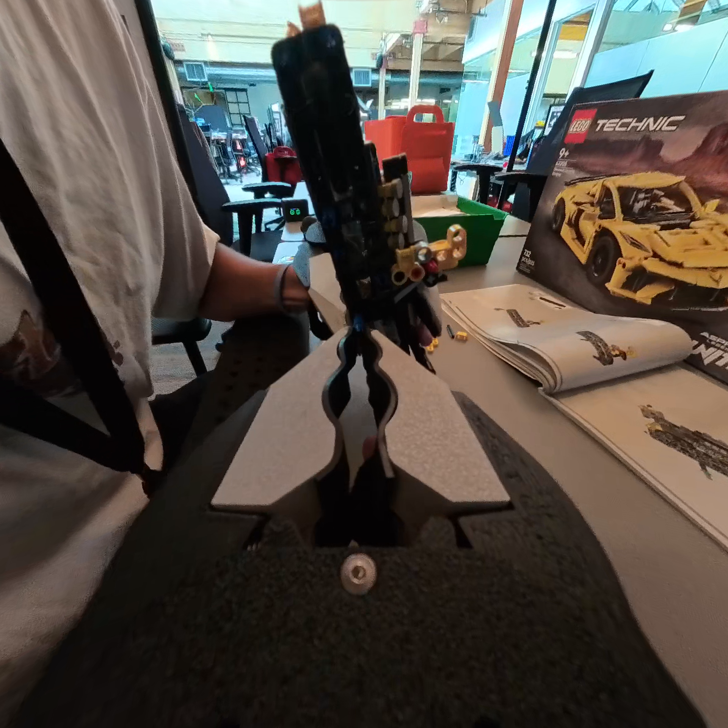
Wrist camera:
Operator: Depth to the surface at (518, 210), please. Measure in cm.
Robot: ~143.8 cm
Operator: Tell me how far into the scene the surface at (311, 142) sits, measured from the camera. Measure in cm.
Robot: ~10.7 cm
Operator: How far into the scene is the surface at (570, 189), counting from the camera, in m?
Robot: ~0.492 m
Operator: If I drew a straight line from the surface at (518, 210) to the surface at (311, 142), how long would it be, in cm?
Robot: ~165.7 cm
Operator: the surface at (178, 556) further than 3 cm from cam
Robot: yes
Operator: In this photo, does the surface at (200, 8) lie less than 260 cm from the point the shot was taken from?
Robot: no
